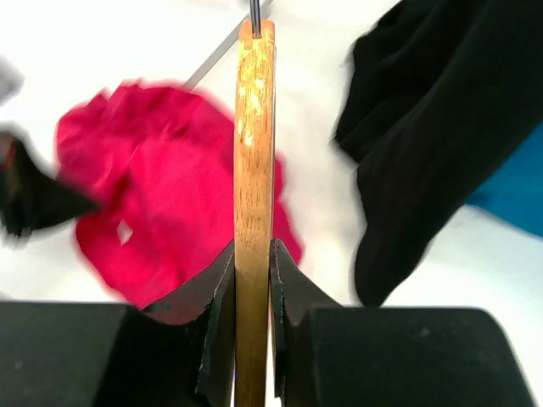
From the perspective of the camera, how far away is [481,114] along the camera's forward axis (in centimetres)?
12.8

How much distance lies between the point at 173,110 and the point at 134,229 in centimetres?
16.8

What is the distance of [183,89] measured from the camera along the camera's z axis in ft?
1.461

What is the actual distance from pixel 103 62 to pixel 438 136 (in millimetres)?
546

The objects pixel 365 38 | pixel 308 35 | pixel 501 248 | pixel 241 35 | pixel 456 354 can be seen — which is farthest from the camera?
pixel 308 35

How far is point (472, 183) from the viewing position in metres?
0.130

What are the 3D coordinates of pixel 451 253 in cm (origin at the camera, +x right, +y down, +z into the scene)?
(20.3, 5.0, 37.2)

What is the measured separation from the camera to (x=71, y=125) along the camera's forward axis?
1.482 ft

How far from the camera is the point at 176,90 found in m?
0.445

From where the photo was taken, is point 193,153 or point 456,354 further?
point 193,153

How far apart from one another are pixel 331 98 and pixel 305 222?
17.5cm

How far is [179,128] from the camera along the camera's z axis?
42.9 centimetres

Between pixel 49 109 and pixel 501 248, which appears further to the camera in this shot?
pixel 49 109

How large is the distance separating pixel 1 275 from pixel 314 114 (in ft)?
1.571

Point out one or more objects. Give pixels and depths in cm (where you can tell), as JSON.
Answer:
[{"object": "hanger", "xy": [254, 127]}, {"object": "black garment", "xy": [441, 127], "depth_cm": 15.2}, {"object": "t-shirt", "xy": [161, 195], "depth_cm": 36.9}]

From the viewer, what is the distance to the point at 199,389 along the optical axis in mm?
67

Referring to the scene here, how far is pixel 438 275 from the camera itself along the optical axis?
36.7 centimetres

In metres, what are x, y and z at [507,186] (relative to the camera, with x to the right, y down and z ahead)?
(0.237, -0.022, 0.330)
